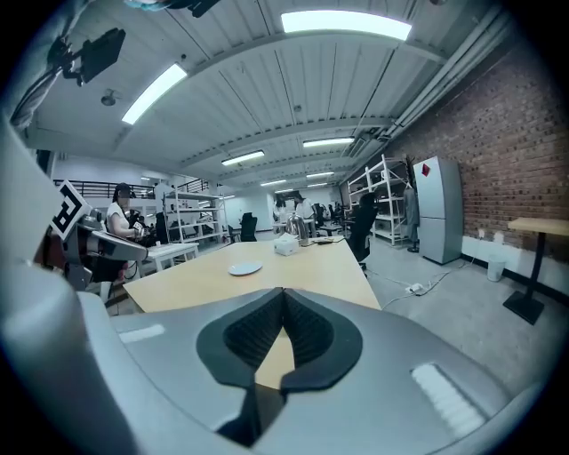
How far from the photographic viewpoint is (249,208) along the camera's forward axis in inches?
221.48

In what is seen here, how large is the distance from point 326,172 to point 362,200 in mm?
4093

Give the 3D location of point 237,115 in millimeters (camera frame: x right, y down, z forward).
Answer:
(-871, -1977, 2003)

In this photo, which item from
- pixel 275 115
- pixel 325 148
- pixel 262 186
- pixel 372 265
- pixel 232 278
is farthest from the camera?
pixel 262 186

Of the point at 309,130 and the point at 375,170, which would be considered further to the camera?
the point at 375,170

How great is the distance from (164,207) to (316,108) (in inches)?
163.90

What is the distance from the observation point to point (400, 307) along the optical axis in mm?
901

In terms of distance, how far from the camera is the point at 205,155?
2967 millimetres

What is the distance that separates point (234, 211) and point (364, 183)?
534.5 cm

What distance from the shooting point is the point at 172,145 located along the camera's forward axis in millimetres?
2241

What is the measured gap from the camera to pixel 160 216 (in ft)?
9.533

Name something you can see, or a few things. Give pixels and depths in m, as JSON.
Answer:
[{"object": "white box", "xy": [287, 247], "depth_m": 0.707}, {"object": "small white plate", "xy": [245, 267], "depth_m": 0.583}]

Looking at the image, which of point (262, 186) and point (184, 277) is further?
point (262, 186)

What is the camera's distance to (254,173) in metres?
5.193

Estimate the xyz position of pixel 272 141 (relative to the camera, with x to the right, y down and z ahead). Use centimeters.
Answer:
(-33.5, -214.0, 318.5)

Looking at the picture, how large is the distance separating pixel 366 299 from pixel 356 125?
10.854 feet

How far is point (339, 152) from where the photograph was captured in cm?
415.8

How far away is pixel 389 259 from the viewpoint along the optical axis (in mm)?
1927
